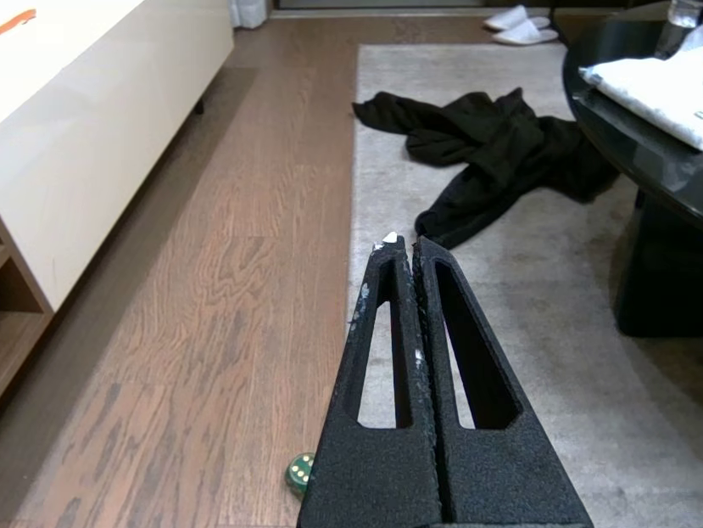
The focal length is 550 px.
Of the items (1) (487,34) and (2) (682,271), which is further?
(1) (487,34)

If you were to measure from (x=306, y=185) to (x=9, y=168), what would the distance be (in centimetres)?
70.1

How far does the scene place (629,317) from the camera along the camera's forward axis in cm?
91.2

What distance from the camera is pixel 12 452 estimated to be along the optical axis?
2.729 feet

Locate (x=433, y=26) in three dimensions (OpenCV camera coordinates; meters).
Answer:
(0.326, -0.938, 2.209)

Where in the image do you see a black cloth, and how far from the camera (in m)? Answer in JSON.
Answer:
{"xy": [498, 152], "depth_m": 1.265}

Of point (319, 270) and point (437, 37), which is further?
point (437, 37)

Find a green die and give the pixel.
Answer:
[300,472]

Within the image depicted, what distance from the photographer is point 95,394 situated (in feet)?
2.983

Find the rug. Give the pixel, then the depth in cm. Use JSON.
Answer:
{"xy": [566, 376], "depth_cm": 89.6}

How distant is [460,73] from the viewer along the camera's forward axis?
6.078ft

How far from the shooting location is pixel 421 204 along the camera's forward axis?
1282 mm

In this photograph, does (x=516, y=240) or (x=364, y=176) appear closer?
(x=516, y=240)

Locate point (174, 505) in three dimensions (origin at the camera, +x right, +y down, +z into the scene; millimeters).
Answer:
(-248, 338, 764)

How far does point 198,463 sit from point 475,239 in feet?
2.283

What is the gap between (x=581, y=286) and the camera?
41.18 inches

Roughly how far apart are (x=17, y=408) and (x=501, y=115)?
1199mm

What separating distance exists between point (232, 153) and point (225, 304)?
0.572 m

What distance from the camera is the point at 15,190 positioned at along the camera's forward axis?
0.776 meters

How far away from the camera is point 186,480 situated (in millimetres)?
790
